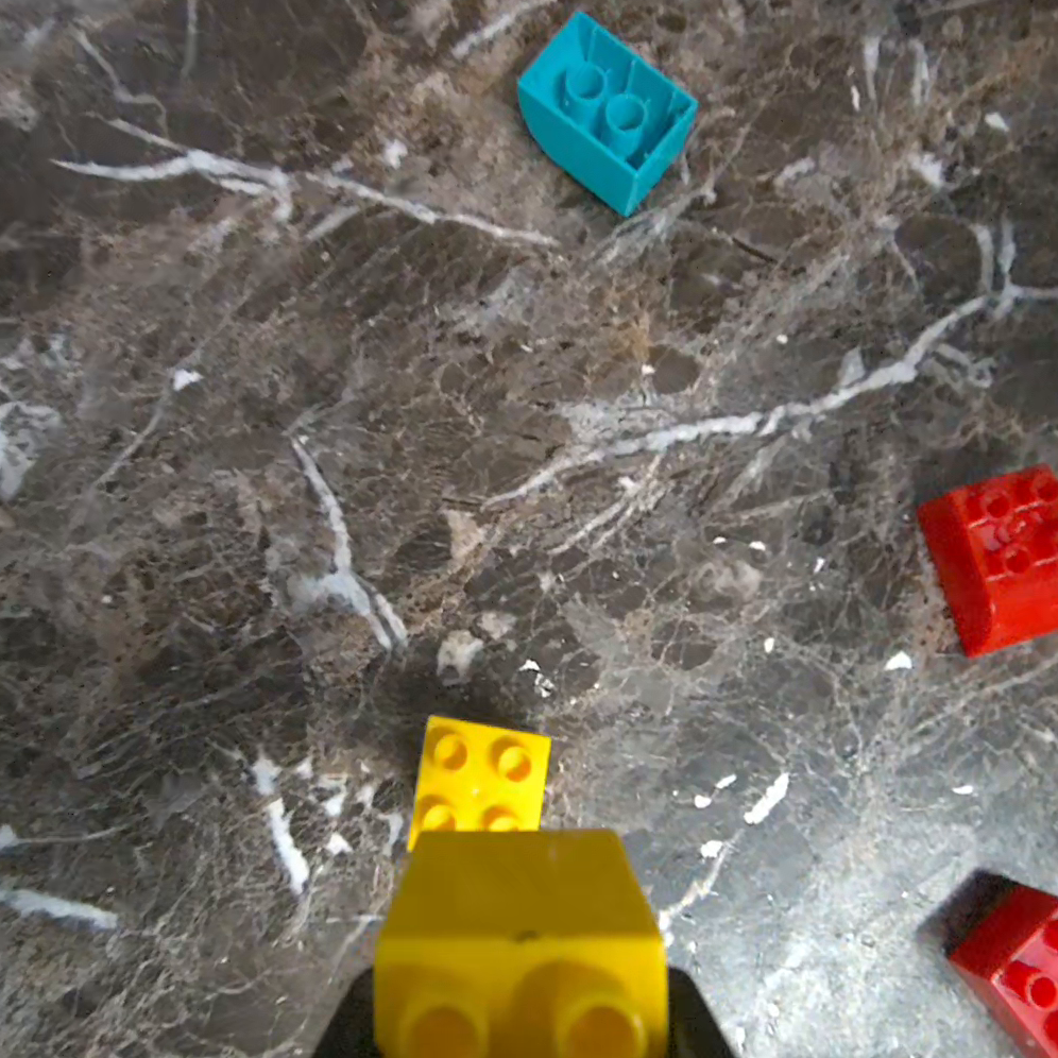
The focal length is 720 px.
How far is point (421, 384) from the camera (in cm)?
23.3
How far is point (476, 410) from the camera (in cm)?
23.2
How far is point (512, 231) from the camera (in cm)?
24.1
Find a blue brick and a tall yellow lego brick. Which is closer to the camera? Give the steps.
Blue brick: at (604, 113), depth ≈ 22.4 cm
Tall yellow lego brick: at (519, 953), depth ≈ 7.5 cm
Compare the depths: 7.5 < 22.4
Closer: tall yellow lego brick
